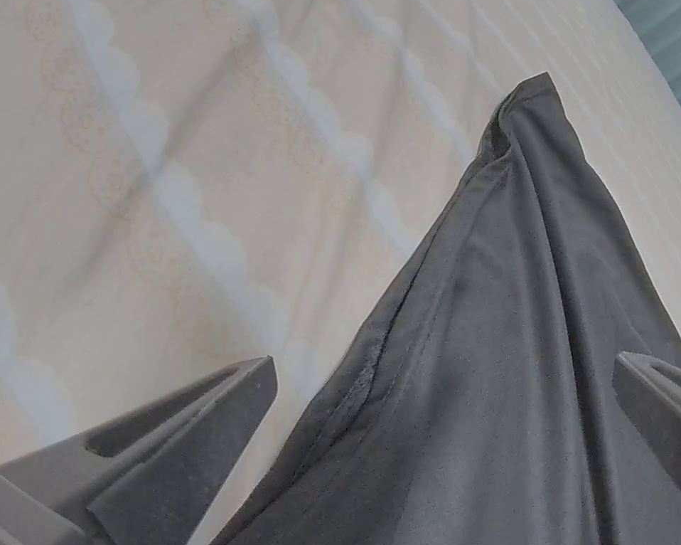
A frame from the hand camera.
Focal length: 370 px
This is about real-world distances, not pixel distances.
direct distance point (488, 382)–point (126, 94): 19.8cm
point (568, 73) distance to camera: 31.2cm
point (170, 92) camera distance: 13.6cm
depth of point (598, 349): 19.5cm
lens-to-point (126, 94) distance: 12.8cm
